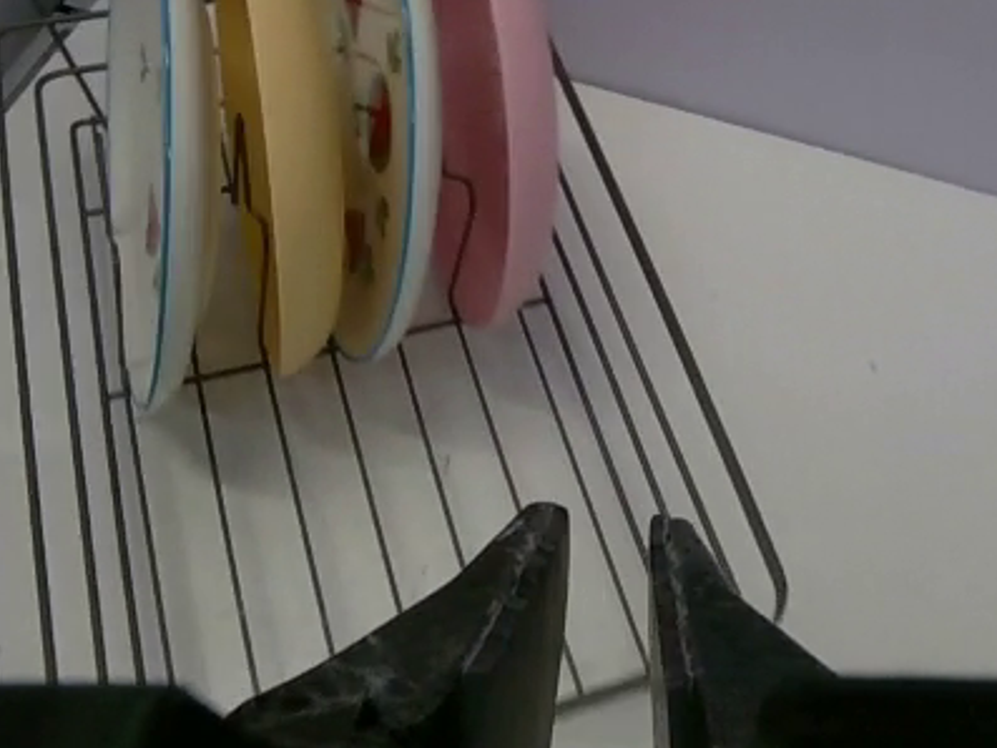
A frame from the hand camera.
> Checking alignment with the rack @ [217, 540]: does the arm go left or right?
Left.
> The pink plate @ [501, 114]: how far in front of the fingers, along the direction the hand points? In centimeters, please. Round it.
23 centimeters.
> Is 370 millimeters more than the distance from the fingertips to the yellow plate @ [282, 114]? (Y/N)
Y.
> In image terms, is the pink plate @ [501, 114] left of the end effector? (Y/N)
Y.
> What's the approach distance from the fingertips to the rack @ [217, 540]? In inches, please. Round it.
6 inches.
